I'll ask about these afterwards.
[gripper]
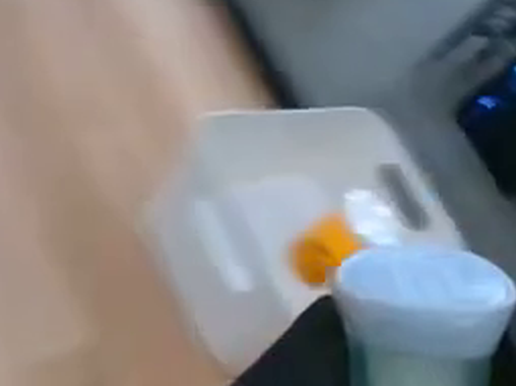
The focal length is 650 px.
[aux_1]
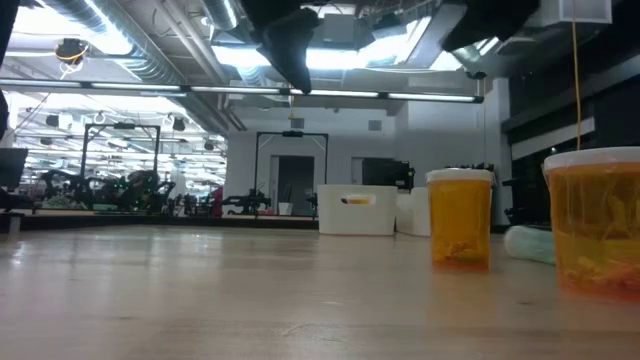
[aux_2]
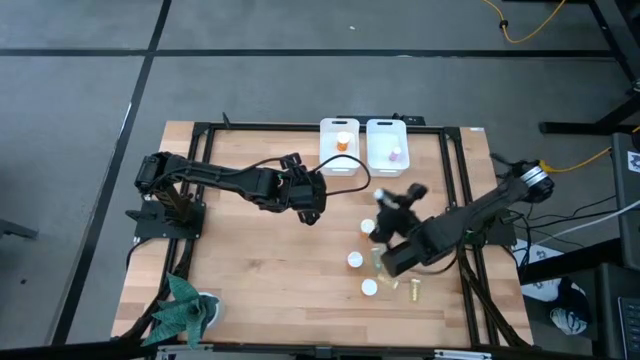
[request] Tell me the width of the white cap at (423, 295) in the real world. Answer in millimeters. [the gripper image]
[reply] About 24 millimeters
